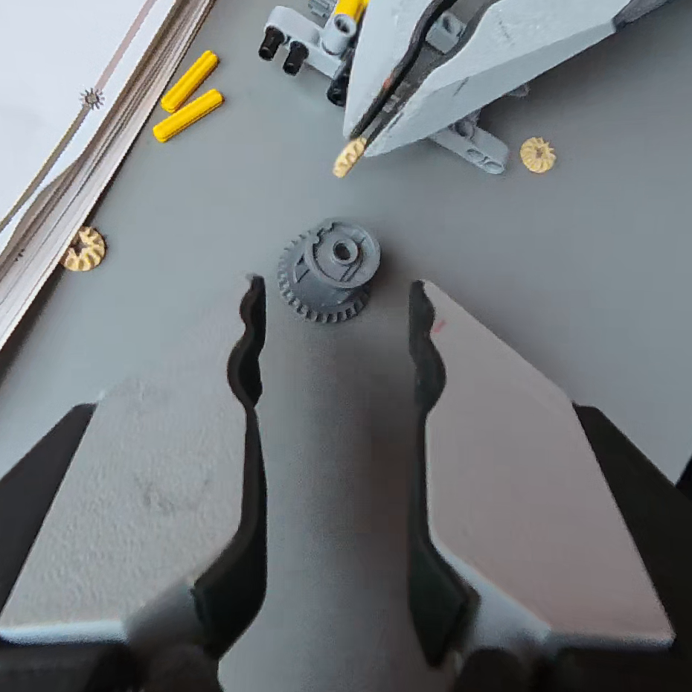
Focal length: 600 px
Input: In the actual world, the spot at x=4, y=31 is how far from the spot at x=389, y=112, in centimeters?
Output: ~10.8 centimeters
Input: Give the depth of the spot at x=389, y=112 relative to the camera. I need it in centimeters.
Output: ~15.3 centimeters
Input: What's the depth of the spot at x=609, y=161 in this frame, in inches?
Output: ~8.6 inches
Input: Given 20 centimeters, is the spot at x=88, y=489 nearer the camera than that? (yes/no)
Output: yes
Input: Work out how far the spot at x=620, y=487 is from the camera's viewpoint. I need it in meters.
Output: ~0.080 meters
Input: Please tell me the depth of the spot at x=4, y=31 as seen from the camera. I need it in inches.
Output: ~6.4 inches
